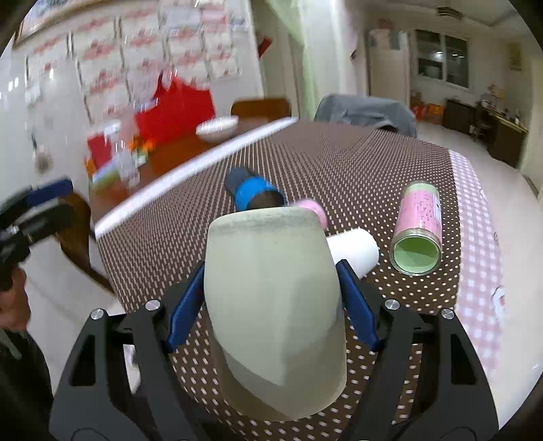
Looking at this photo, would you say the pink-and-green cup @ <417, 227> is nearer to the camera than the pale green cup @ <275, 305>?
A. No B. Yes
A
How far is the pale green cup @ <275, 305> to the white cup @ <355, 251>?
A. 0.541 meters B. 0.284 meters C. 0.149 meters
C
If I drew a straight line from the spot at <267, 83> to the pink-and-green cup @ <417, 227>, how long would it be?
A. 4.863 meters B. 2.540 meters
B
The spot at <267, 83> — depth?
A. 1.052 meters B. 0.502 meters C. 0.240 meters D. 2.202 meters
D
